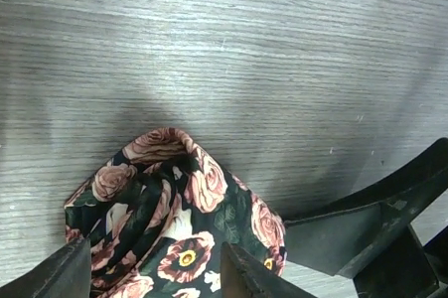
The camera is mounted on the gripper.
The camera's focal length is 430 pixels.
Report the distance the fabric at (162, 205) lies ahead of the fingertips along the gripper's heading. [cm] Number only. 1.9
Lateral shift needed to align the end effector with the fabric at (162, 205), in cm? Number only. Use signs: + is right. 0.3
